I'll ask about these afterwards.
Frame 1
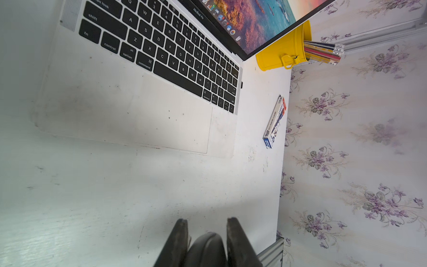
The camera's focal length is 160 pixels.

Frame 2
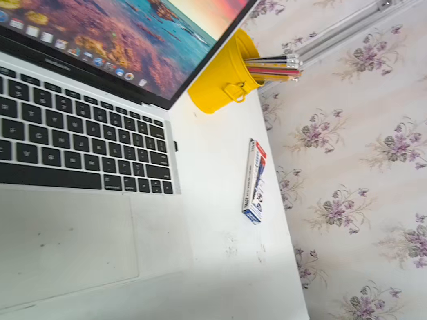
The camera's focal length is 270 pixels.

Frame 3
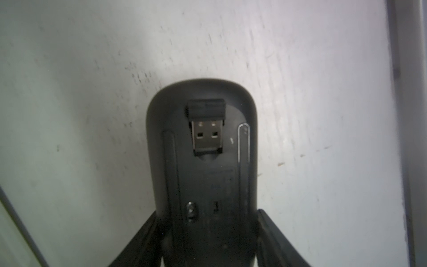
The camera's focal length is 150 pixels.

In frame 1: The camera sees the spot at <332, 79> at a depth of 68.4cm.
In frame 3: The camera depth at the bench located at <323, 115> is 8.9cm.
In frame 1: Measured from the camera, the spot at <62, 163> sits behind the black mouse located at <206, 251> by 8.5cm.
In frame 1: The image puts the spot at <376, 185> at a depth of 56.0cm.
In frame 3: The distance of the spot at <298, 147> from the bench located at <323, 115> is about 2.2cm.
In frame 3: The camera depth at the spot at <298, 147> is 9.2cm.
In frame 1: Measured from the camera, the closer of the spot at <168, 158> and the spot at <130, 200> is the spot at <130, 200>.
